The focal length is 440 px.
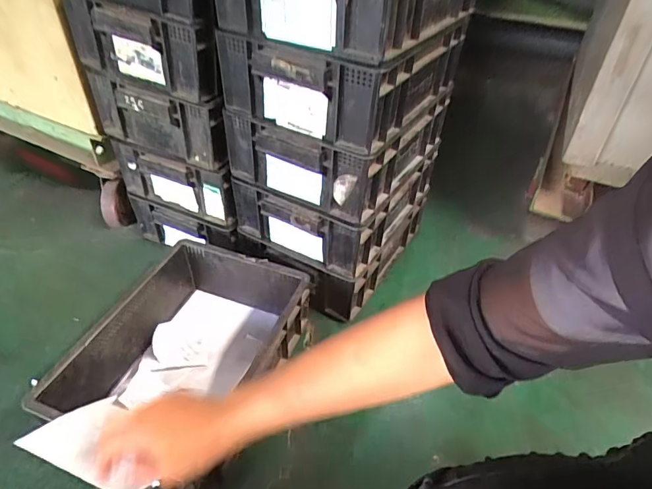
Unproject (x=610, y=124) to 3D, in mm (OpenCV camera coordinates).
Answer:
(498, -209, 770)

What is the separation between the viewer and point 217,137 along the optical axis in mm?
682

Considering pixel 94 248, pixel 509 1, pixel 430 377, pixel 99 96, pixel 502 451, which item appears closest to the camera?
pixel 430 377

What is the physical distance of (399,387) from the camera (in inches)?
14.40

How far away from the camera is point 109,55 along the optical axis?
0.680 meters

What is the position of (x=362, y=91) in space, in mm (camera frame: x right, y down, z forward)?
(44, -185, 532)

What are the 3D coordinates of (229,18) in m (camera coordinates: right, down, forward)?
(-0.120, -0.278, 0.544)

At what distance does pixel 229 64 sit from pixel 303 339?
44.4cm

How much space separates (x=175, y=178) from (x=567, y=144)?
717 mm

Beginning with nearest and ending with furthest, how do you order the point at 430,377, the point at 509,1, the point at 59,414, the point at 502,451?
the point at 430,377 < the point at 59,414 < the point at 502,451 < the point at 509,1

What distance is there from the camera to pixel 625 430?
60.2 cm

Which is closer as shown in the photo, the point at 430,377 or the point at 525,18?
the point at 430,377

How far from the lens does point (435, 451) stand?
0.623 meters

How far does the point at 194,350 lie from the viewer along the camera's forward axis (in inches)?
28.16

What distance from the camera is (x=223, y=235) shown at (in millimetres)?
811

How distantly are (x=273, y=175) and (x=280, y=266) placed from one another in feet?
0.494

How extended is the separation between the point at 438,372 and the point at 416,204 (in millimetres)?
582

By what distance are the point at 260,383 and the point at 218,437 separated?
0.177ft

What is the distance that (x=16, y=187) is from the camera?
43.22 inches

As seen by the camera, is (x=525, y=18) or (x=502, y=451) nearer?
(x=502, y=451)

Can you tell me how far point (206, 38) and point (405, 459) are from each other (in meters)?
0.640

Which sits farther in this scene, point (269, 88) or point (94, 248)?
point (94, 248)

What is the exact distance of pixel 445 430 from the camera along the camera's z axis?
0.628 m
